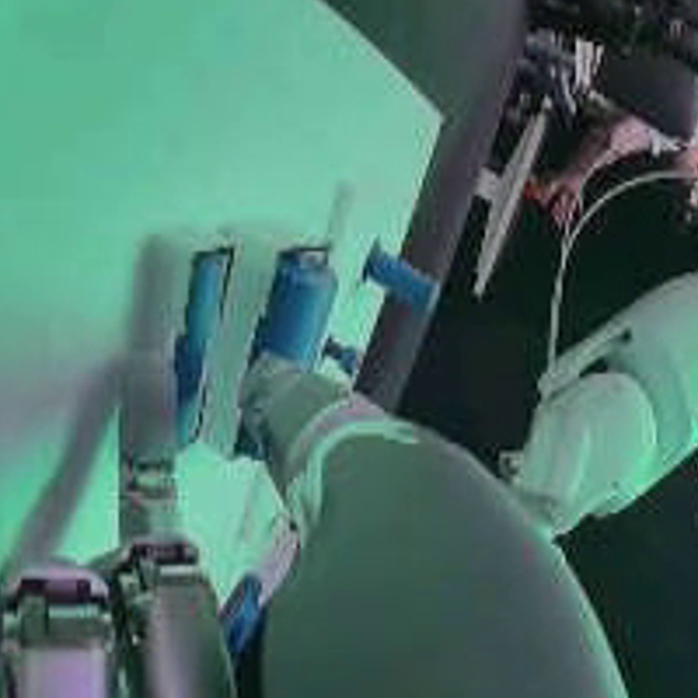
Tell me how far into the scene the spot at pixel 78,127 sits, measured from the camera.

about 8.3 centimetres

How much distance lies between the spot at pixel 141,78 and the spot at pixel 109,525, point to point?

about 10.8 centimetres

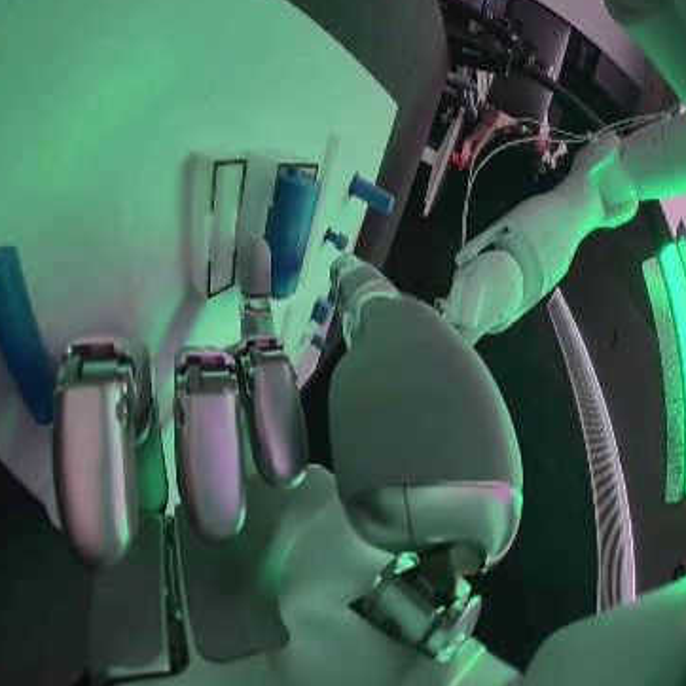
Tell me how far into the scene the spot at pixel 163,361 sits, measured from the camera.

about 11.4 centimetres

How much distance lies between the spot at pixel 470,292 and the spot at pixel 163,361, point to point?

about 32.9 centimetres

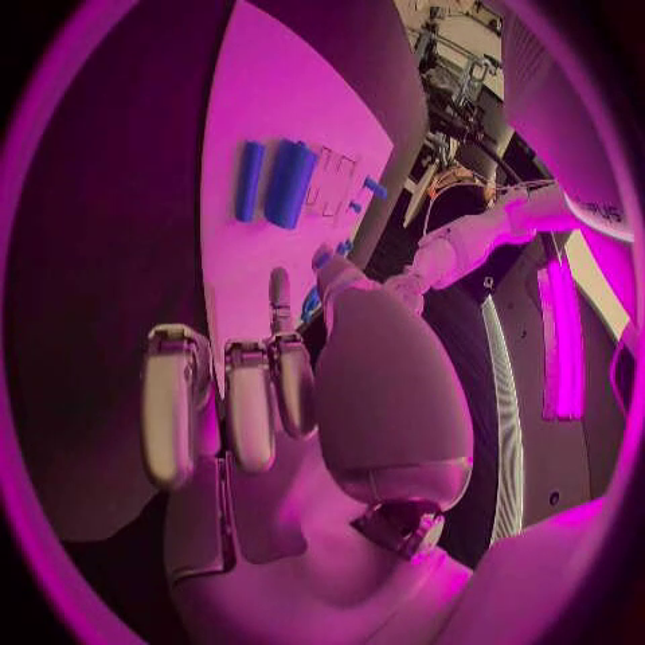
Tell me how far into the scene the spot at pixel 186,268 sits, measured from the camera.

about 12.2 centimetres

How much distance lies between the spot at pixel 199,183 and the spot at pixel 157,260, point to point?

about 5.2 centimetres

